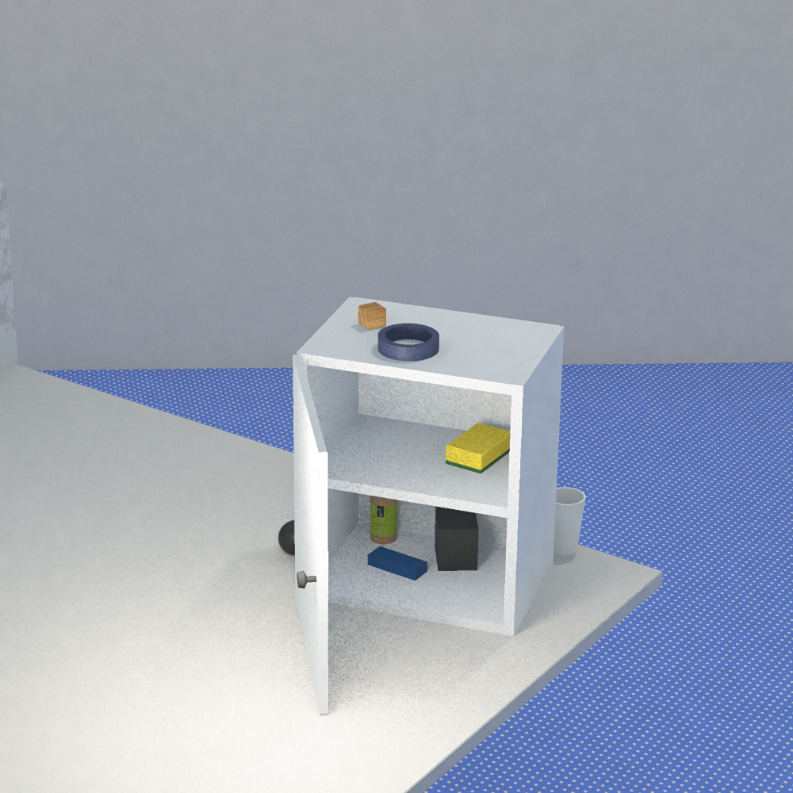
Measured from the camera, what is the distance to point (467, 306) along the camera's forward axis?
6128 mm

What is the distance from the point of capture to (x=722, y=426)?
19.216ft

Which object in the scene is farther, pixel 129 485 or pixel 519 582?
pixel 129 485

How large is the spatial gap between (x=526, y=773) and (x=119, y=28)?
2.433m

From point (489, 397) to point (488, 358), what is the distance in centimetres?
22.6

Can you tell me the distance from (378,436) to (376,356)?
265 mm

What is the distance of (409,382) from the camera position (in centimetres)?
370.5

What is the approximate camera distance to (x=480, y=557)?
374.7 centimetres

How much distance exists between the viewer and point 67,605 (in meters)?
3.618

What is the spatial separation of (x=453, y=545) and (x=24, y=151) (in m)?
2.622

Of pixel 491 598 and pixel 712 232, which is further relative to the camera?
pixel 712 232

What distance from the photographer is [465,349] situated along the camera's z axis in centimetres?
348.1

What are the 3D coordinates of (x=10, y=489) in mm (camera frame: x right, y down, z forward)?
(-715, 173, 3998)

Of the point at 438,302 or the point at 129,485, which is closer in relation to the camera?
the point at 129,485

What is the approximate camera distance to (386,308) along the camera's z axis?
142.98 inches

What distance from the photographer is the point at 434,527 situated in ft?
12.488

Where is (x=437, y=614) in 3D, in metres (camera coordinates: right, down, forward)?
(0.068, 0.361, 3.574)
